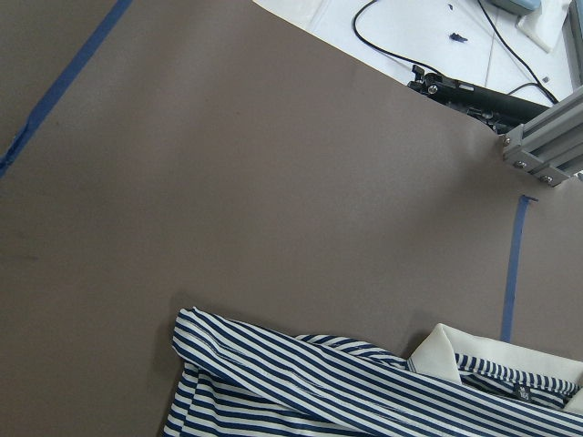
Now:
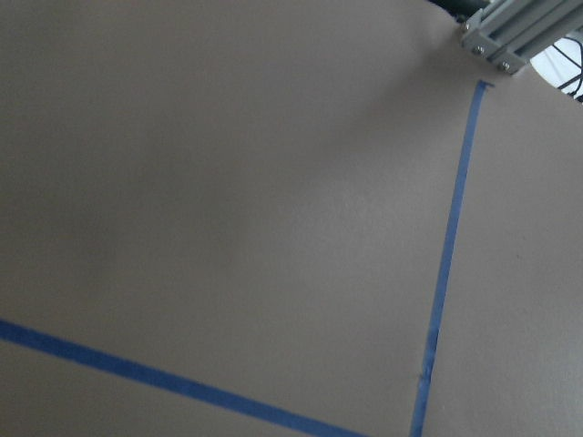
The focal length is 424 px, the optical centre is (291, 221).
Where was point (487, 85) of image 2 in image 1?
[530, 199]
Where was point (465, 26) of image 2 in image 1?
[506, 140]
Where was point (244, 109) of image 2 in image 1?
[291, 243]
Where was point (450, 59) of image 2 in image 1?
[492, 173]
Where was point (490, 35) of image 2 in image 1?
[533, 152]
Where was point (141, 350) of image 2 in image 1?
out of view
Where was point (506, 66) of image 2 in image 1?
[549, 179]
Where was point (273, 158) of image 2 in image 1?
[320, 294]
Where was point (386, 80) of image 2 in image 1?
[430, 200]
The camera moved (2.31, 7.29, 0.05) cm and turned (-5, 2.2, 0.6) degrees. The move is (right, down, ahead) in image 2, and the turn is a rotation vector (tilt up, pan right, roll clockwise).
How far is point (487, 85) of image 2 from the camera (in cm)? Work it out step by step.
Match in image 1: (530, 199)
Lens distortion: small
Corrected for the turn = (530, 199) rotated by (5, -2.2, -0.6) degrees = (510, 160)
Parallax in y = 160 - 85 = 75 px
Pixels from centre = 160 - 221 = -61 px
Depth = (focal length · move down - pixels from centre · move ahead) / parallax = (424 · 7.29 - (-61) · 0.05) / 75 = (3090.96 - (-3.05)) / 75 = 3094.01 / 75 = 41.3 cm
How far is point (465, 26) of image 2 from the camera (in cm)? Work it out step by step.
Match in image 1: (506, 140)
Lens distortion: small
Corrected for the turn = (506, 140) rotated by (5, -2.2, -0.6) degrees = (489, 101)
Parallax in y = 101 - 26 = 75 px
Pixels from centre = 101 - 221 = -120 px
Depth = (focal length · move down - pixels from centre · move ahead) / parallax = (424 · 7.29 - (-120) · 0.05) / 75 = (3090.96 - (-6)) / 75 = 3096.96 / 75 = 41.3 cm
